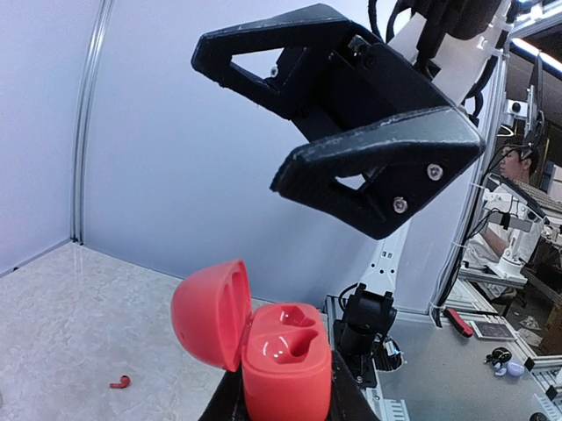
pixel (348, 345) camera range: 52.3 cm
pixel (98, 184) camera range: 75.4 cm
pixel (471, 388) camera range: 45.6 cm
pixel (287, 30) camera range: 11.6 cm
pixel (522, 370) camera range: 48.1 cm
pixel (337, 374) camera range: 7.5 cm
